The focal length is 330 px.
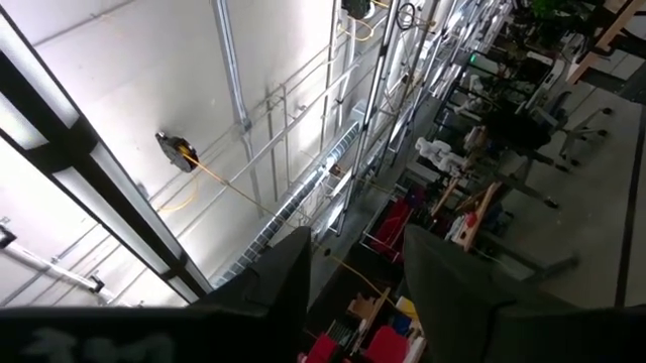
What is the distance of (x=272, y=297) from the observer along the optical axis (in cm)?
6.1

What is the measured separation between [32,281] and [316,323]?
3.588 metres

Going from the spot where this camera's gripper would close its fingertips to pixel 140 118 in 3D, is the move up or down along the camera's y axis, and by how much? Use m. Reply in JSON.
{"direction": "up", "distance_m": 0.470}

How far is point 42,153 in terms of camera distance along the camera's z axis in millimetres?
1032

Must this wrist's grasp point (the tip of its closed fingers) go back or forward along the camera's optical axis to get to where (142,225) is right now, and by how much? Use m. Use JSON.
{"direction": "forward", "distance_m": 1.473}

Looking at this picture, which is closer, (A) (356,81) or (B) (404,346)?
(B) (404,346)

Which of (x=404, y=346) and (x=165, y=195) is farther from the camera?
(x=165, y=195)

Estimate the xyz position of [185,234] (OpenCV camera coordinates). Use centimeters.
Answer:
(-141.8, 52.5, 332.6)

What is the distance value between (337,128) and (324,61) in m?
1.534

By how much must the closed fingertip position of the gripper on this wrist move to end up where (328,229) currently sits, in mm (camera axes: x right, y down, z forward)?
(59, 729, 5176)

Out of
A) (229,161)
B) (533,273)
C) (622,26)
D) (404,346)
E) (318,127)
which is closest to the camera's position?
(622,26)

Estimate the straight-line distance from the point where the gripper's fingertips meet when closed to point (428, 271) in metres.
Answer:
0.030

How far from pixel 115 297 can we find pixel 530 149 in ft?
14.164

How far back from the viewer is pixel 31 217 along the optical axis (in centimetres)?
193.7

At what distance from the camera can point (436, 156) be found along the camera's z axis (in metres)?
3.714

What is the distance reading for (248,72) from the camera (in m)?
3.048

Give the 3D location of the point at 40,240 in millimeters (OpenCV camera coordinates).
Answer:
(-1791, 363, 2047)

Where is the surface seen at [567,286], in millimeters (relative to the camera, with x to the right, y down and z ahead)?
(1806, 770, 2401)

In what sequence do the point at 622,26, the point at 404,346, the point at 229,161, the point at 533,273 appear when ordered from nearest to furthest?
the point at 622,26 → the point at 404,346 → the point at 533,273 → the point at 229,161

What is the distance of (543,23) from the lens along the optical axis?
2136 mm

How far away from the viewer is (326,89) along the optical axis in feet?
14.589

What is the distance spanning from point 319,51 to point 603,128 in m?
3.118

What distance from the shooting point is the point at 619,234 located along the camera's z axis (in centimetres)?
219.7

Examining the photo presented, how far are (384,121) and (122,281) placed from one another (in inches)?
164.52

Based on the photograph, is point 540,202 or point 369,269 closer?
point 540,202

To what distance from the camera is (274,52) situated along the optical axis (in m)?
3.222

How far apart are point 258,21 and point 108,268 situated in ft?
7.963
